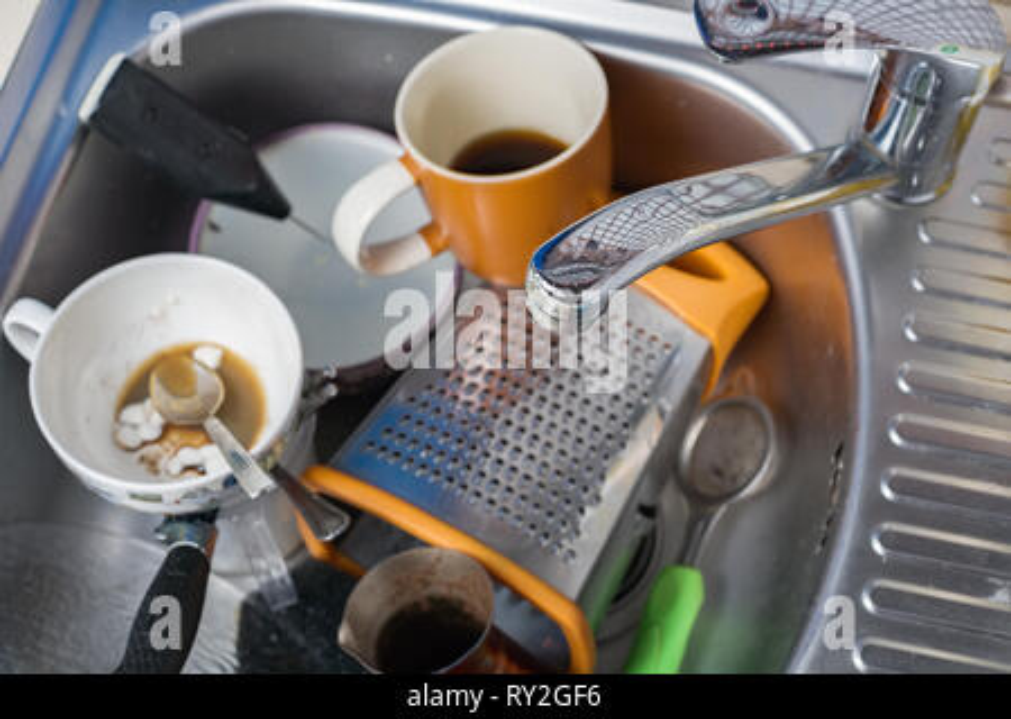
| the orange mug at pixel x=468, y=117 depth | 68.3 centimetres |
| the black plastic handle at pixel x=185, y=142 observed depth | 68.0 centimetres |
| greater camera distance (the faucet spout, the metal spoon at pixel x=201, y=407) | the metal spoon |
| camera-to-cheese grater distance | 66.8 centimetres |
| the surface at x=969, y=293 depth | 64.3 centimetres |
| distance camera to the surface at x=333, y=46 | 72.5 centimetres |
